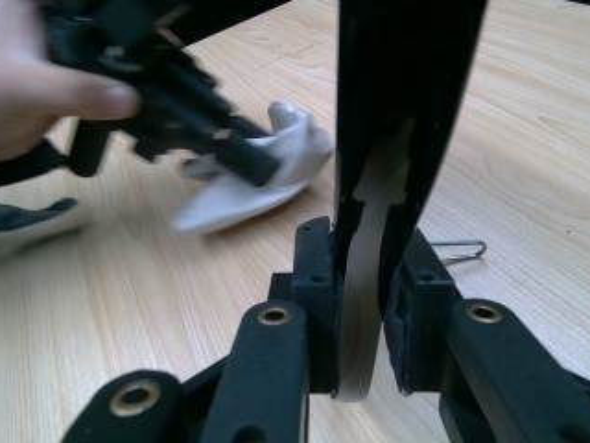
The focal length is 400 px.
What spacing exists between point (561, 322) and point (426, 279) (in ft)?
0.51

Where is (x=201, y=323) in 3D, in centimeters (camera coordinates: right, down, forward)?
(-5.3, 5.9, 23.6)

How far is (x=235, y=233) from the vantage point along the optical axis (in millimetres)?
280

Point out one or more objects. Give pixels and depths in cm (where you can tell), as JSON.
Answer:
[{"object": "cloth", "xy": [233, 202], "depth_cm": 25.5}, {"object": "thin wire clip", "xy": [460, 250]}]

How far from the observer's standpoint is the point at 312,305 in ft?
0.25

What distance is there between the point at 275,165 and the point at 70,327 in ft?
0.54

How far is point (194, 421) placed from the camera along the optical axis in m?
0.06

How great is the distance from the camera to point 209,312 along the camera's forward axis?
240 millimetres

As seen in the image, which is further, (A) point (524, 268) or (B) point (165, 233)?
(B) point (165, 233)

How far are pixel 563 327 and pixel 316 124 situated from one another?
9.38 inches

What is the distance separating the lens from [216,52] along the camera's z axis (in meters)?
0.51

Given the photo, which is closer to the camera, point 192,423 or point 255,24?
point 192,423

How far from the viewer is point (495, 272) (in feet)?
0.69

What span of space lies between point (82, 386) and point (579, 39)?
0.47 meters

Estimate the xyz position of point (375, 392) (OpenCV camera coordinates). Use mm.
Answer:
(37, 79, 184)

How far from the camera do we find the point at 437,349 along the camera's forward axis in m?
0.07

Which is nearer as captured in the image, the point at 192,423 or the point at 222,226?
the point at 192,423

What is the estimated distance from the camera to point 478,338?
2.39 inches
